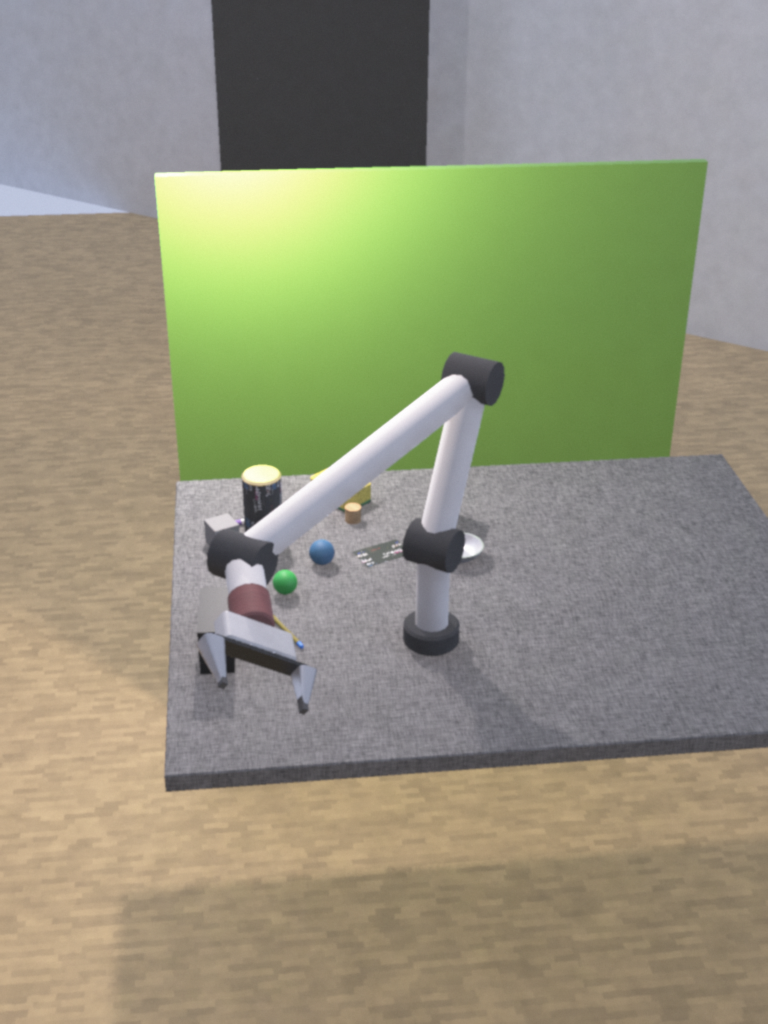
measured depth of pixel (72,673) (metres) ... 3.31
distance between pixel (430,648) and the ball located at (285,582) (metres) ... 0.27
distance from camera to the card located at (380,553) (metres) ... 2.23
